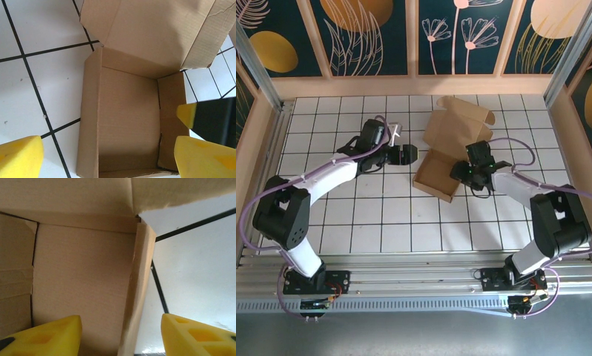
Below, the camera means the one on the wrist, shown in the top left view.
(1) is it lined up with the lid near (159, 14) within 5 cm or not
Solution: no
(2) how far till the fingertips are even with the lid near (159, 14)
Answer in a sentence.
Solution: Looking down the gripper's axis, the fingertips are behind the lid near (159, 14) by 6.0 in.
